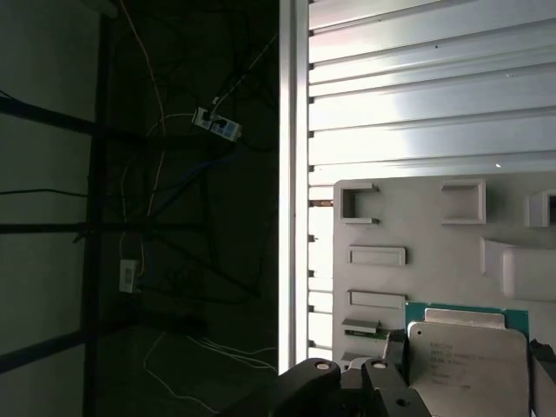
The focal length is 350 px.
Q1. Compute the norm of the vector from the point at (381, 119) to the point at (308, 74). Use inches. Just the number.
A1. 3.8

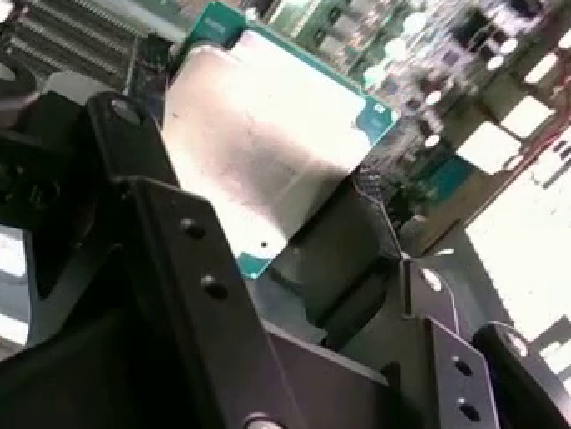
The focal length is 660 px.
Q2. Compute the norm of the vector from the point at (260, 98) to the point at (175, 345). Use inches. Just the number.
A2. 3.4

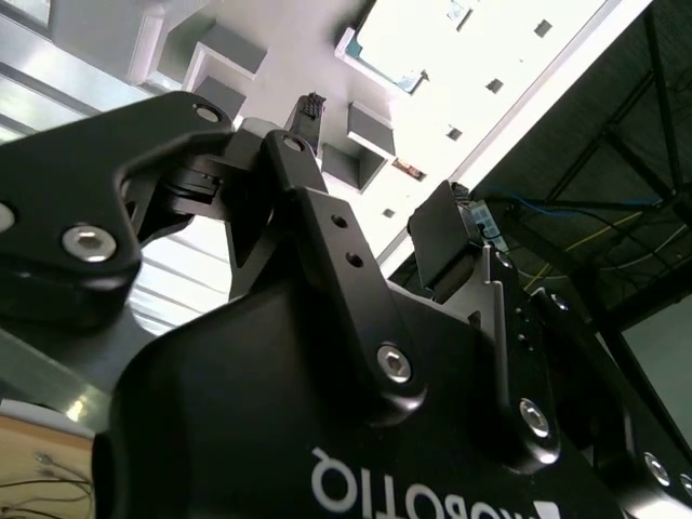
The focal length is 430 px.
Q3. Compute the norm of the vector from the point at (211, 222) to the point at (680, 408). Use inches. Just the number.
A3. 50.3

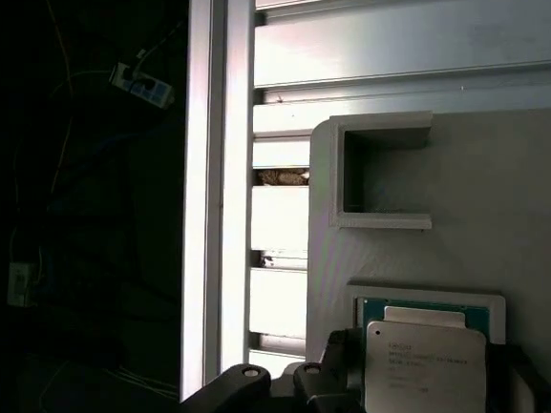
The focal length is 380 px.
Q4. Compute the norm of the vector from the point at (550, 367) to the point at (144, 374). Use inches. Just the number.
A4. 48.6

